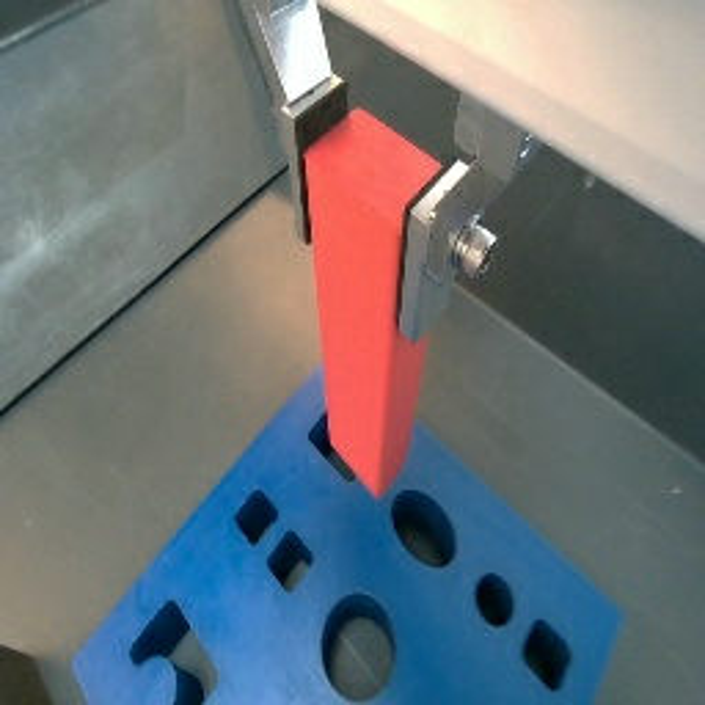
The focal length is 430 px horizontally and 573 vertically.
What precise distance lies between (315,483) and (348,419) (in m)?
0.100

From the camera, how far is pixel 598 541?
311mm

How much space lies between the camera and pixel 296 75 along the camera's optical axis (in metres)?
0.123

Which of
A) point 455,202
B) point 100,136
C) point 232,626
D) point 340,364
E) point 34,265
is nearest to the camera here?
point 455,202

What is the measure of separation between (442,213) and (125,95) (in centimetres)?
47.3

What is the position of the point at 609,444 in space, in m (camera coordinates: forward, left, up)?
(0.345, -0.215, -0.056)

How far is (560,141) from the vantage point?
0.245 ft

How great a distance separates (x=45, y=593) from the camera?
313 mm

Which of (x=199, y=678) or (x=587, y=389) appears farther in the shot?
(x=587, y=389)

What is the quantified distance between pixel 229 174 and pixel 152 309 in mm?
155

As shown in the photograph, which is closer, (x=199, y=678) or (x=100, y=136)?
(x=199, y=678)

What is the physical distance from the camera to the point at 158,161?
0.470 metres

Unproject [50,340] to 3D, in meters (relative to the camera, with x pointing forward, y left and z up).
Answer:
(0.406, 0.280, 0.009)

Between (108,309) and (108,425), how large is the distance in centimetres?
10.1

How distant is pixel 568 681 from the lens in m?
0.230

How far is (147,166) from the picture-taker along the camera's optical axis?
1.520 feet

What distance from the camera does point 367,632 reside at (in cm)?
28.3

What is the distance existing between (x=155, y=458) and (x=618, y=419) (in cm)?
38.8

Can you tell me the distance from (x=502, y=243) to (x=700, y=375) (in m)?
0.164

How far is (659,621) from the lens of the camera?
0.285m

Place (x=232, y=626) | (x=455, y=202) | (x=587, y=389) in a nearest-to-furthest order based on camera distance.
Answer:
(x=455, y=202)
(x=232, y=626)
(x=587, y=389)

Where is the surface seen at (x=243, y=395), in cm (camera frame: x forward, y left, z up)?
(38.5, 9.0, -2.9)
